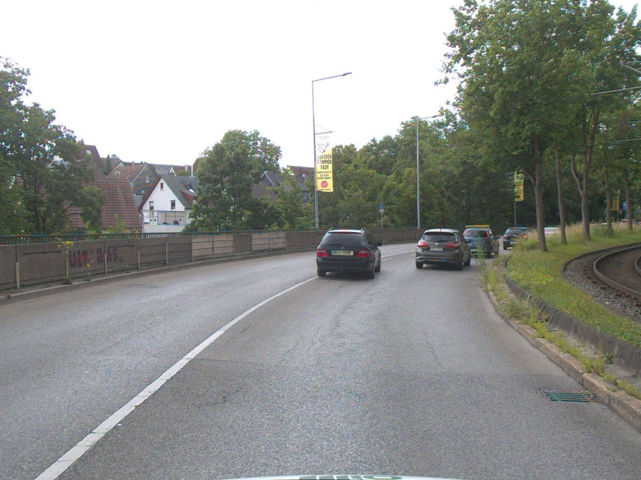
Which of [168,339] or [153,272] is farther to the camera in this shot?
[153,272]

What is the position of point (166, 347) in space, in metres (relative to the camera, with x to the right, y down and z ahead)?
(-2.01, 1.33, 8.43)

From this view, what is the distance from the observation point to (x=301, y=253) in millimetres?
33780

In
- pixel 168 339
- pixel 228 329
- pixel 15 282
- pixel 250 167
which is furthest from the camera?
pixel 250 167

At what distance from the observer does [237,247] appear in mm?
28253

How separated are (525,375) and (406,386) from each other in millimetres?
1569

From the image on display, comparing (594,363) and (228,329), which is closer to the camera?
(594,363)

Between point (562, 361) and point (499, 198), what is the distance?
72897 mm

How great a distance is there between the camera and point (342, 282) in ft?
61.1

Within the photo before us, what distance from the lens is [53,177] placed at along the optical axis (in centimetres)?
2625

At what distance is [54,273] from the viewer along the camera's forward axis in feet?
49.1

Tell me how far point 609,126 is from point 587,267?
3004cm

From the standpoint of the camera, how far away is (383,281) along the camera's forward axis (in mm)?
19583

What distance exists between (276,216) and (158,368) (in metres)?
38.3

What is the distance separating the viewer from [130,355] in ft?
26.3

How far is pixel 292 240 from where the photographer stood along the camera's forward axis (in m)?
34.8

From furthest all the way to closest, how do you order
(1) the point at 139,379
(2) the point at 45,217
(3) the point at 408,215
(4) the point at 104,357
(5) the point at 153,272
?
(3) the point at 408,215 > (2) the point at 45,217 > (5) the point at 153,272 > (4) the point at 104,357 > (1) the point at 139,379

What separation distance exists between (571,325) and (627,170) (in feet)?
178

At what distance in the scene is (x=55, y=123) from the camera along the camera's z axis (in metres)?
28.3

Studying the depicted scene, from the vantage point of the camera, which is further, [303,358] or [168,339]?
[168,339]

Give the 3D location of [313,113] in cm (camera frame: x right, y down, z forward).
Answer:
(-42, -778, 4180)

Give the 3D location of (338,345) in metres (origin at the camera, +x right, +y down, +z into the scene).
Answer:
(0.25, 1.41, 9.10)

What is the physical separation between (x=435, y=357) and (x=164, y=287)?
9584mm
